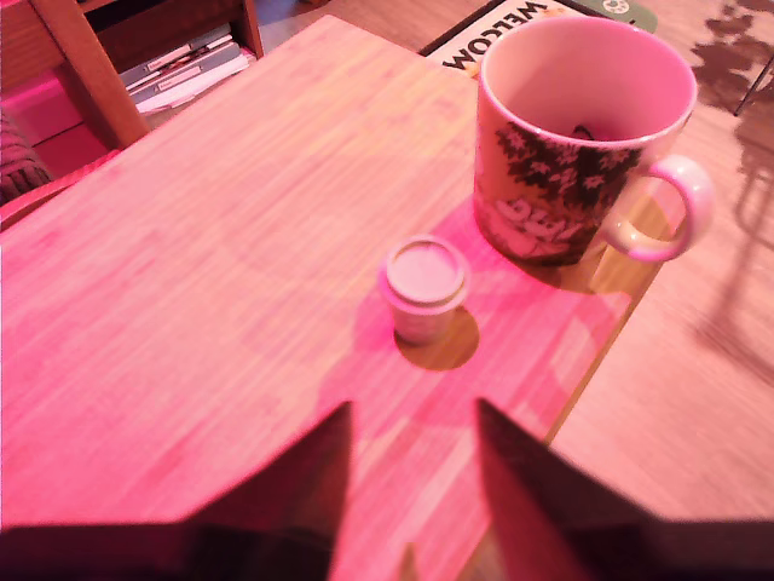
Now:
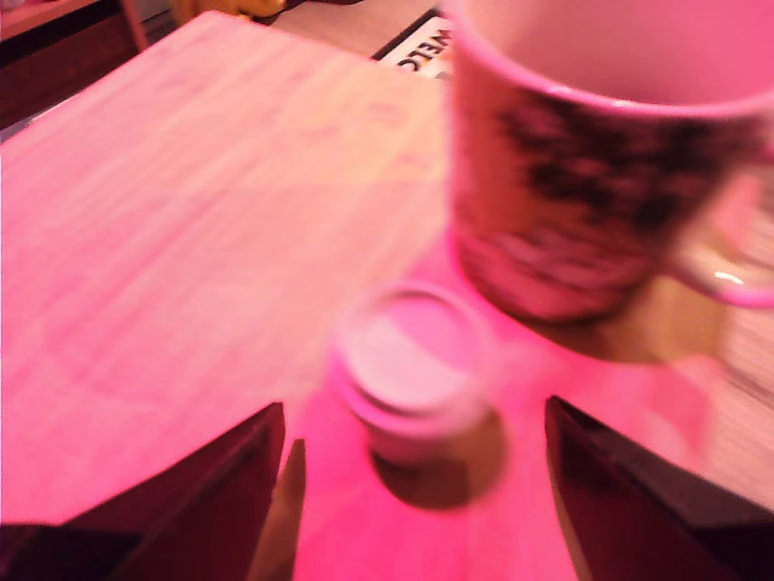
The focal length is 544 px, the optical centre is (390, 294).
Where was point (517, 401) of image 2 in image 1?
[496, 304]
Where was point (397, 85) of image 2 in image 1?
[456, 88]
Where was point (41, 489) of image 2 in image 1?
[222, 313]
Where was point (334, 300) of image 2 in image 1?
[393, 233]
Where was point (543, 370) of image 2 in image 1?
[516, 289]
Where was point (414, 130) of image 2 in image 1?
[463, 123]
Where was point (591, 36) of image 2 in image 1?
[580, 79]
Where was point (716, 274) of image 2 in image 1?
[631, 238]
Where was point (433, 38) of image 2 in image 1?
[520, 10]
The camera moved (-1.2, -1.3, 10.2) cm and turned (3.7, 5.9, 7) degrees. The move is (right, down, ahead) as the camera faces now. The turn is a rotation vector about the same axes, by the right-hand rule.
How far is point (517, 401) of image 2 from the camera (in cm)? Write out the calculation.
Match in image 1: (496, 304)
Lens distortion: small
Corrected for the turn = (496, 304) rotated by (-3.7, -5.9, -7) degrees = (442, 329)
Parallax in x = 442 - 517 = -75 px
Pixels from centre = 442 - 390 = 52 px
Depth = (focal length × move right - pixels from centre × move ahead) / parallax = (544 × (-1.2) - 52 × 10.2) / (-75) = (-652.8 - 530.4) / (-75) = -1183.2 / (-75) = 15.8 cm
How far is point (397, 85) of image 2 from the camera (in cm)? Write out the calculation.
Match in image 1: (456, 88)
Lens distortion: small
Corrected for the turn = (456, 88) rotated by (-3.7, -5.9, -7) degrees = (376, 125)
Parallax in y = 125 - 85 = 40 px
Pixels from centre = 125 - 294 = -169 px
Depth = (focal length × move down - pixels from centre × move ahead) / parallax = (544 × (-1.3) - (-169) × 10.2) / 40 = (-707.2 - (-1723.8)) / 40 = 1016.6 / 40 = 25.4 cm
